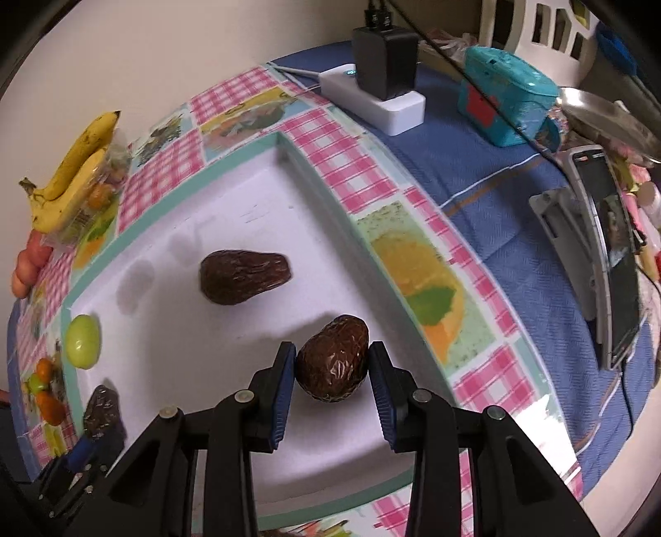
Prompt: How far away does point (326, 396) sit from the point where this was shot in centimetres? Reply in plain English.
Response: The distance from the camera to point (326, 396) is 10.4 cm.

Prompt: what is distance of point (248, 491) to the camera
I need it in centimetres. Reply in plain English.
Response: Along the camera's viewing axis, point (248, 491) is 4.2 cm out.

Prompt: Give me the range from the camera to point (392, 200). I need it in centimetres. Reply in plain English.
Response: Judging by eye, point (392, 200) is 16.6 cm from the camera.

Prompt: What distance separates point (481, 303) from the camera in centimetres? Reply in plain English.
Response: Point (481, 303) is at a depth of 13.5 cm.

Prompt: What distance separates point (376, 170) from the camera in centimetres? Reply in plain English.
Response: Measured from the camera, point (376, 170) is 17.4 cm away.

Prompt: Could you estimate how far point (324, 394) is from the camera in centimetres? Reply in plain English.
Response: The camera's distance to point (324, 394) comes out to 10.3 cm.

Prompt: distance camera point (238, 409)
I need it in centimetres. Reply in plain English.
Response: The camera is separated from point (238, 409) by 6.7 cm.

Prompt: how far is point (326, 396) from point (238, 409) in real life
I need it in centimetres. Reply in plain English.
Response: Point (238, 409) and point (326, 396) are 4.6 cm apart.

